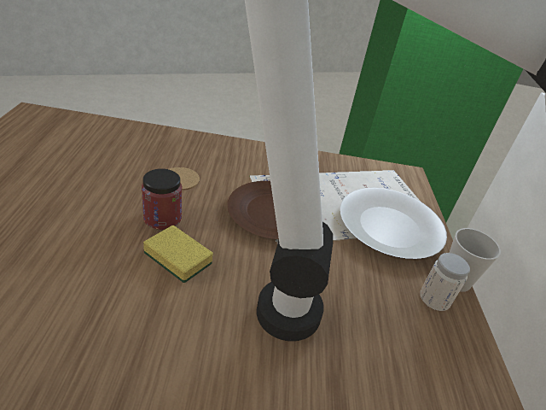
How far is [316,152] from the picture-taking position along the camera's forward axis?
0.536 m

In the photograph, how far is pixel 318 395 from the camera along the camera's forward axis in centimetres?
62.9

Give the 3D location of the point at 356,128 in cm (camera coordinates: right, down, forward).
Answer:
(44.9, -41.2, 222.8)

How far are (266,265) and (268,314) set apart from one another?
0.496ft

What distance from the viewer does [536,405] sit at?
939 mm

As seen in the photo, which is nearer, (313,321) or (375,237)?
(313,321)

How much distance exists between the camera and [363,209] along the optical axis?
39.77 inches

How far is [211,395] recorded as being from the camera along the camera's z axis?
0.611 m

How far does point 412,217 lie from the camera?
1.013 metres

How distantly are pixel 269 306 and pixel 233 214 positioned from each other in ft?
0.876

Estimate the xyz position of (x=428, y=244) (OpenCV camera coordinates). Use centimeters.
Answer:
(35.4, 9.0, 92.7)

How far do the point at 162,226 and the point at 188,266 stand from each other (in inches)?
5.40

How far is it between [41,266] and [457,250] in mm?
766

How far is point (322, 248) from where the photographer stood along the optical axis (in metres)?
0.622

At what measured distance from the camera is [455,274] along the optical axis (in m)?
0.731

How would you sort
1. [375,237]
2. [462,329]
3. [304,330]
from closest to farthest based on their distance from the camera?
[304,330] → [462,329] → [375,237]

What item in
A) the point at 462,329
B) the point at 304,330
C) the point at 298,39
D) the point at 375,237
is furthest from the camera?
the point at 375,237

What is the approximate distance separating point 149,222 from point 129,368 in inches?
12.17

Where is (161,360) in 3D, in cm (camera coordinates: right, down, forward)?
(-16.8, 23.4, 64.7)

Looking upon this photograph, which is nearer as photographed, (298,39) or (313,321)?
(298,39)

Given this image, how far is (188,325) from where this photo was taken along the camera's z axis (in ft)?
2.296

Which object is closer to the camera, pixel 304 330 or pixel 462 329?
pixel 304 330

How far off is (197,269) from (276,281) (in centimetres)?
20.8
